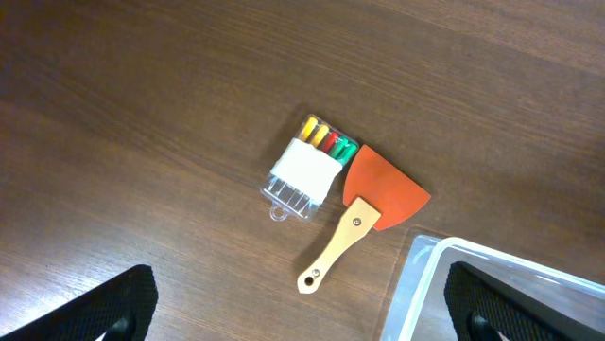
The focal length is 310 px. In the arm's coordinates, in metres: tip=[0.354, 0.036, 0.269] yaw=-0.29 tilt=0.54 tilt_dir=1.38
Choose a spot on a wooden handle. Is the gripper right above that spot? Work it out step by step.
Wooden handle: pixel (360, 217)
Spot straight below the gripper: (316, 217)
Gap right in the image ≈ 0.052 m
Gap up in the image ≈ 0.001 m
Image right, in the arm's axes = (cos(yaw), sin(yaw)) = (cos(-0.29), sin(-0.29)) = (0.958, -0.286)
Image up, in the arm's axes = (-sin(yaw), cos(yaw)) = (0.286, 0.958)
Move = gap right × image right + gap up × image up = 0.052 × (0.958, -0.286) + 0.001 × (0.286, 0.958) = (0.050, -0.014) m
Goal = tip + move = (0.354, 0.036) + (0.050, -0.014) = (0.404, 0.022) m
Length of the move = √(0.050² + (-0.014)²) = 0.052 m
Lined up (within 0.02 m)? 0.052 ≥ 0.02, so no
